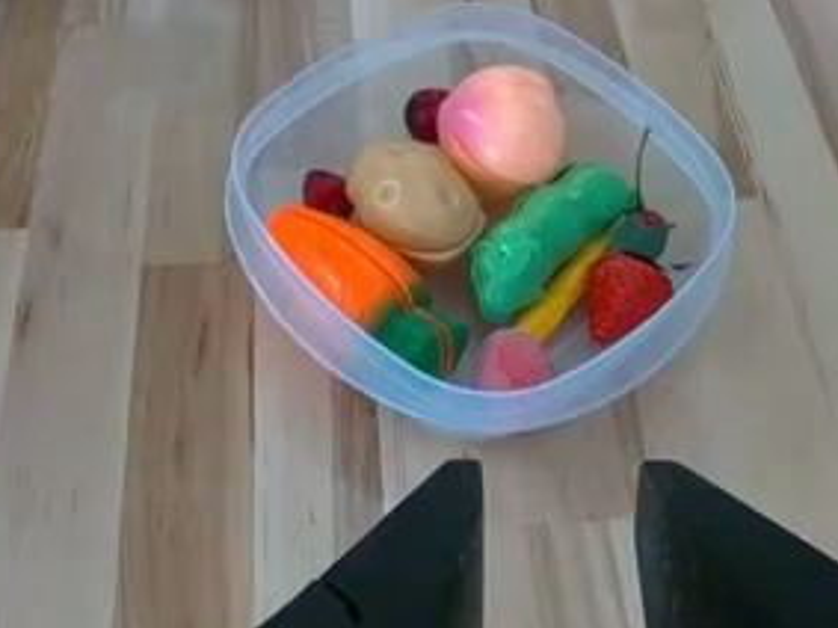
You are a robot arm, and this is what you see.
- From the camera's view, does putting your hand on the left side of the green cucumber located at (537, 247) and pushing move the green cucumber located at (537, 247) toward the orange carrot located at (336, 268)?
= no
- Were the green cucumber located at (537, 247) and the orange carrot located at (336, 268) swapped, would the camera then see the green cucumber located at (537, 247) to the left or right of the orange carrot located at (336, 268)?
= left
